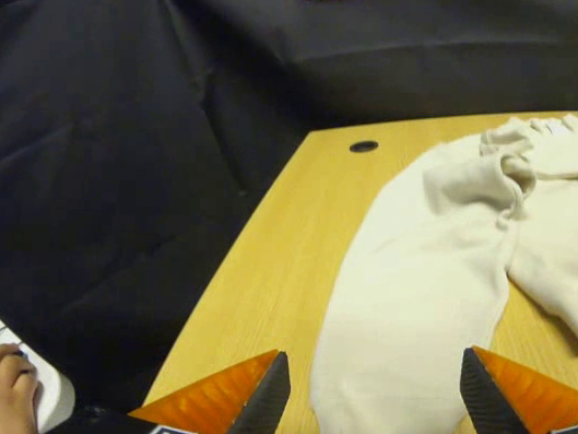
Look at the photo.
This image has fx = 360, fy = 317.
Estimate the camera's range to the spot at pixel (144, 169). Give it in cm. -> 71.8 cm
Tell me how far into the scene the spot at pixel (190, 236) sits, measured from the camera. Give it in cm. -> 83.3 cm
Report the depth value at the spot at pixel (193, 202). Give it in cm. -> 83.0 cm
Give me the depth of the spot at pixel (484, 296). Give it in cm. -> 24.1 cm
